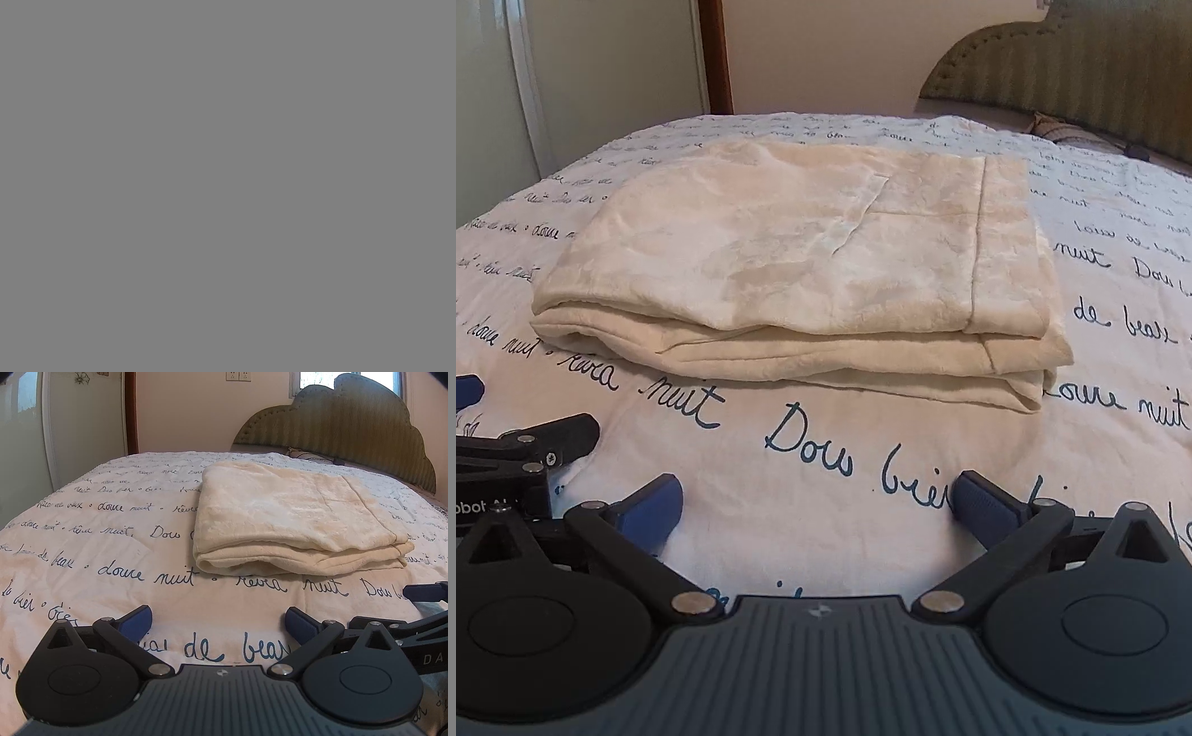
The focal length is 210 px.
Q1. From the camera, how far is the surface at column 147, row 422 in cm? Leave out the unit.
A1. 121.8

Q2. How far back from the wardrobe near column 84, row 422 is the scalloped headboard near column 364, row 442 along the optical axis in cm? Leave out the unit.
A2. 38.4

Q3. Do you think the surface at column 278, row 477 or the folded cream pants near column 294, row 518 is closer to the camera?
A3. folded cream pants near column 294, row 518

